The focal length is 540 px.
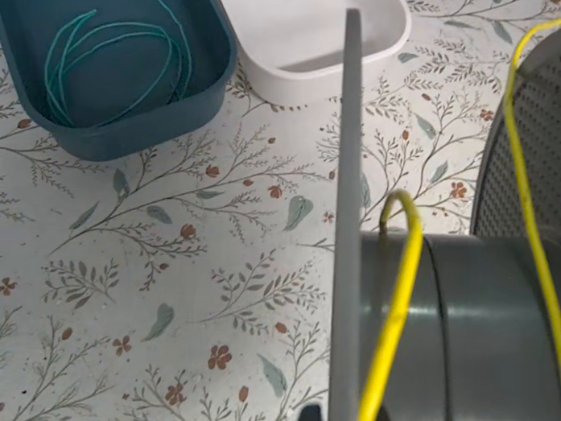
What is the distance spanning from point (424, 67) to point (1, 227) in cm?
39.7

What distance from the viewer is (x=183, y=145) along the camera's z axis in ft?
1.569

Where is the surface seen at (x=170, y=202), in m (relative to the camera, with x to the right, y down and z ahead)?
(-0.086, -0.009, 0.458)

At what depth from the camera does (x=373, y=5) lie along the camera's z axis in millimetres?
519

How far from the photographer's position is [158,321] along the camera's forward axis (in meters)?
0.424

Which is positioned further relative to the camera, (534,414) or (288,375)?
(288,375)

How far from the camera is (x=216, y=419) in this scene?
15.87 inches

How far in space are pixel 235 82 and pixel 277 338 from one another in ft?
0.723

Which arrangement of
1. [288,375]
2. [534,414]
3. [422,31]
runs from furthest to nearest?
[422,31] → [288,375] → [534,414]

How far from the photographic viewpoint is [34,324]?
41.7 centimetres

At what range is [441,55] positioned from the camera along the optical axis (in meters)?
0.542

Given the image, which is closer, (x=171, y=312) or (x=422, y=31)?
(x=171, y=312)

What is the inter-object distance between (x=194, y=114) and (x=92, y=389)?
19.5 cm

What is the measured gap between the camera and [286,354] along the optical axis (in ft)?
1.385

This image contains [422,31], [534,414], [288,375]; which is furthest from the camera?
[422,31]

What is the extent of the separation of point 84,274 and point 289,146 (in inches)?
7.42

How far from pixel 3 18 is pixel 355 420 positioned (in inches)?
18.15

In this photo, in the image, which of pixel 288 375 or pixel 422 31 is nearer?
pixel 288 375

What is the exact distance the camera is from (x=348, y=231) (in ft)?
0.301

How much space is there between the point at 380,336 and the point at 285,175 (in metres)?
0.368

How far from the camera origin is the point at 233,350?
1.377 ft

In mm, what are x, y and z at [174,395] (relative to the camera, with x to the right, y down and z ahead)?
(-70, 115, 407)

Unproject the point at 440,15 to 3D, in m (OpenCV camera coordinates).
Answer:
(0.179, -0.202, 0.563)
